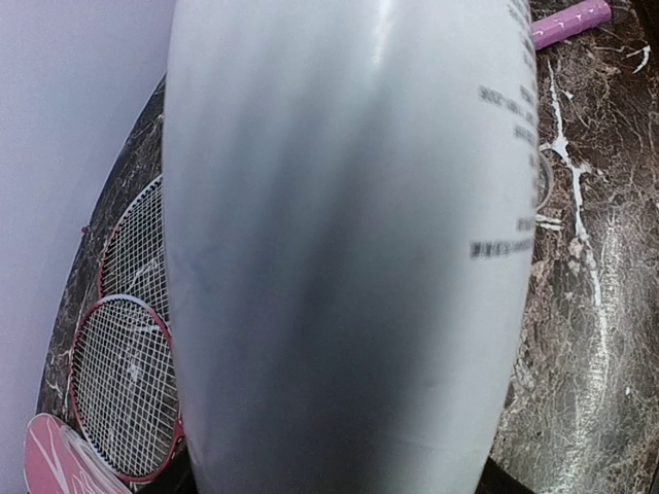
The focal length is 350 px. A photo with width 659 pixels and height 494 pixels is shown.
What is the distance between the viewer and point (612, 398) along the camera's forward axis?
0.509 ft

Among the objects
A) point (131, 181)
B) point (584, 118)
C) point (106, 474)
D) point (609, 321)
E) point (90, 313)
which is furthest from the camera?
point (131, 181)

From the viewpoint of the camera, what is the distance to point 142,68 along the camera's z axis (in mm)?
524

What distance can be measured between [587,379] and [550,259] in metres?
0.084

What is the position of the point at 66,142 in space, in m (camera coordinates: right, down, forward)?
(-0.400, -0.167, 0.440)

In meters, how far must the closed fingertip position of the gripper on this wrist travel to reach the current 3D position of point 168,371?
0.268

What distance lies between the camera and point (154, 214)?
0.393 metres

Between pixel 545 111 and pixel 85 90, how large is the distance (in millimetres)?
620

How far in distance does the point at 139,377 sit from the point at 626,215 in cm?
45.7

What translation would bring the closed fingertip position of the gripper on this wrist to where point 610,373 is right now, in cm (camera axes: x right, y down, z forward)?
(18.1, 2.5, 6.9)

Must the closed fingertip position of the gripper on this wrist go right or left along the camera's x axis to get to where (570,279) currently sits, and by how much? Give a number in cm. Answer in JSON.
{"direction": "right", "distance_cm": 16.3}

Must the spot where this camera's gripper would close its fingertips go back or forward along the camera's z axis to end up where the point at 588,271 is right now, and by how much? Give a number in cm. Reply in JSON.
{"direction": "forward", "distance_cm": 9.6}

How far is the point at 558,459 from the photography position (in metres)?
0.158

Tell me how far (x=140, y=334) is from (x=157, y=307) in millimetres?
38

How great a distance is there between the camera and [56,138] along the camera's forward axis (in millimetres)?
423

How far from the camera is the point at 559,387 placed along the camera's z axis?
0.175m

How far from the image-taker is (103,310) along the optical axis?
0.373 metres

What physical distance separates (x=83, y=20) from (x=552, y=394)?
0.740 meters

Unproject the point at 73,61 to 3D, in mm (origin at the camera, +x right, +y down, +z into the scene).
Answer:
(-393, -298, 411)

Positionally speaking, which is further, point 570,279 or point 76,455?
point 76,455

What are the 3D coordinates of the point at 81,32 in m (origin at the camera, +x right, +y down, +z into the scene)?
(-0.387, -0.350, 0.406)

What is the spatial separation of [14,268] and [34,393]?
0.715ft

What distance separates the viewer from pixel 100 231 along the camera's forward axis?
44.6cm

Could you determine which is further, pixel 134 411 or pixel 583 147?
pixel 134 411

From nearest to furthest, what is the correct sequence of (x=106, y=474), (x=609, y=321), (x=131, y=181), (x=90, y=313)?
1. (x=609, y=321)
2. (x=106, y=474)
3. (x=90, y=313)
4. (x=131, y=181)

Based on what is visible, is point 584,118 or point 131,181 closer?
point 584,118

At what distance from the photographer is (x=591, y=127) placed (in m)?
0.213
